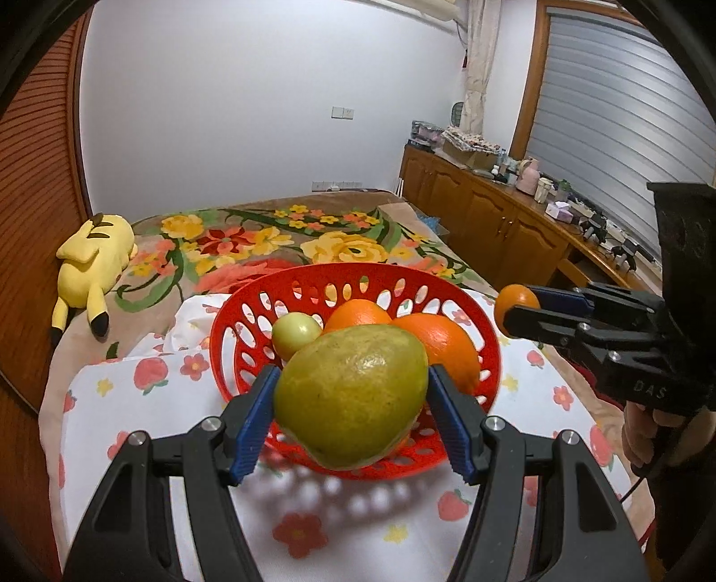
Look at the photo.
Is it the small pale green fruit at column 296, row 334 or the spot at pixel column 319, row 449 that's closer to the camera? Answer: spot at pixel column 319, row 449
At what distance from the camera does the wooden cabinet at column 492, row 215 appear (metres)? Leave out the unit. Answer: 1.40
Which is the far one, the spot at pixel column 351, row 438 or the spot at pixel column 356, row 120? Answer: spot at pixel column 356, row 120
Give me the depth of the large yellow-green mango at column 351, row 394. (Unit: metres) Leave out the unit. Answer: 0.09
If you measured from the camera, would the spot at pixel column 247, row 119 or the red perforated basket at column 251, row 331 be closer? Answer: red perforated basket at column 251, row 331
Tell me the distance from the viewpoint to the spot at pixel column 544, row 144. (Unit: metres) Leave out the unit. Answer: 1.32
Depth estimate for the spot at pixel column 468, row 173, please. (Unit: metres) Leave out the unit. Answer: 1.49
